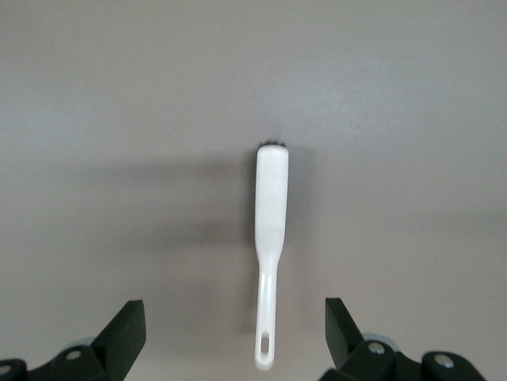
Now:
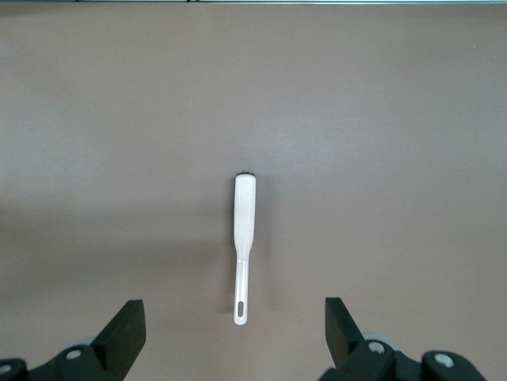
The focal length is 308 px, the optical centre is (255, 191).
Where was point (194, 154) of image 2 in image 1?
[196, 115]
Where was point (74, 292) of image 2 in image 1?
[47, 302]
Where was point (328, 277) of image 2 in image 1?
[389, 292]
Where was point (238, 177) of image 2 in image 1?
[261, 150]
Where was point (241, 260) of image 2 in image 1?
[265, 274]
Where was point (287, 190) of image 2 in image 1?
[334, 169]
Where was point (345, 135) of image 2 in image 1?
[430, 82]
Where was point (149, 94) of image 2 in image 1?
[125, 22]
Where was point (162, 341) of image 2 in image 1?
[161, 366]
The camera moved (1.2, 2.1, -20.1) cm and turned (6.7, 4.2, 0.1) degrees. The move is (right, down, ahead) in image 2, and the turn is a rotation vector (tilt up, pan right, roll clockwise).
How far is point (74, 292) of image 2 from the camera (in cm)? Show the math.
Match in image 1: (47, 302)
Lens distortion: small
Corrected for the turn = (47, 302) rotated by (-6.7, -4.2, -0.1) degrees = (0, 353)
Parallax in x = 0 − 74 = -74 px
Pixels from centre = 0 − 255 = -255 px
Depth = (focal length × move right − pixels from centre × move ahead) / parallax = (308 × 1.2 − (-255) × (-20.1)) / (-74) = (369.6 − 5125.5) / (-74) = -4755.9 / (-74) = 64.3 cm
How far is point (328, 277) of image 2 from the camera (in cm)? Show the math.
Match in image 1: (389, 292)
Lens distortion: small
Corrected for the turn = (389, 292) rotated by (-6.7, -4.2, -0.1) degrees = (369, 330)
Parallax in y = 330 − 277 = 53 px
Pixels from centre = 330 − 191 = 139 px
Depth = (focal length × move down − pixels from centre × move ahead) / parallax = (308 × 2.1 − 139 × (-20.1)) / 53 = (646.8 − (-2793.9)) / 53 = 3440.7 / 53 = 64.9 cm
